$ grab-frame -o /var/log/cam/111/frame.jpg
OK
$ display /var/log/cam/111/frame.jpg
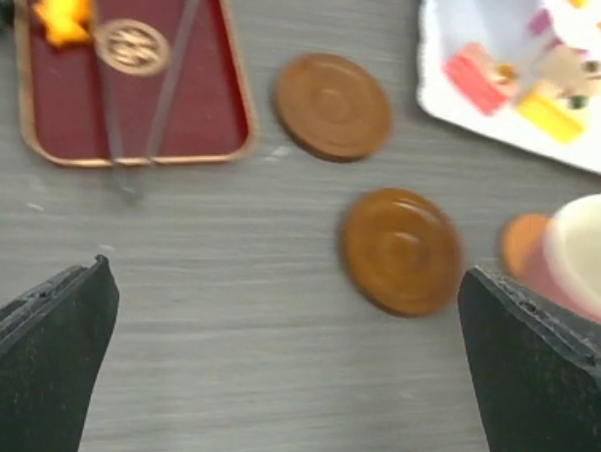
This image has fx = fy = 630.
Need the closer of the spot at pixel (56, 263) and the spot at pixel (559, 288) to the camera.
The spot at pixel (559, 288).
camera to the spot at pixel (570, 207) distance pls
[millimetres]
368 mm.
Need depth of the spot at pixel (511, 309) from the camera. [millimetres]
118 mm.
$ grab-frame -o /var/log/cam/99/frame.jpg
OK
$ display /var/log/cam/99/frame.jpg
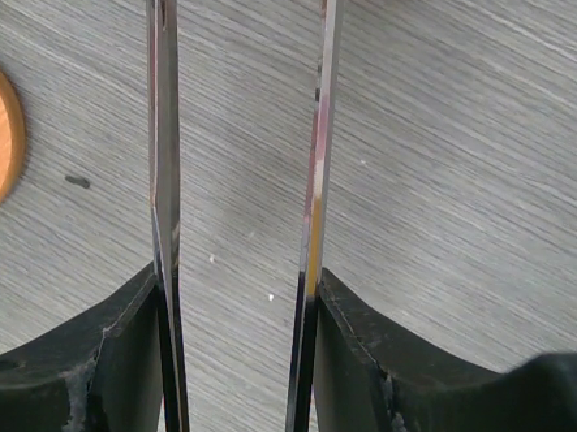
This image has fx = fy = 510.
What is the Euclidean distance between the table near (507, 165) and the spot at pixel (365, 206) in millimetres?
64 mm.
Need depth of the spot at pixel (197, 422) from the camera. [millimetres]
263 mm.
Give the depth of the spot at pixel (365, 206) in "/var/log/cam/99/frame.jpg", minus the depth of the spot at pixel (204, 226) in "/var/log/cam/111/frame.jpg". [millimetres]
-222 mm.
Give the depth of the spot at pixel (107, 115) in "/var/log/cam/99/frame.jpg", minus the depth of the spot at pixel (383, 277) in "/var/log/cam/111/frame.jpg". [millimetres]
-246 mm.
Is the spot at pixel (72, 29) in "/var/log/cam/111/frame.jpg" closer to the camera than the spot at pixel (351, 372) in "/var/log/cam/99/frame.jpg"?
No.
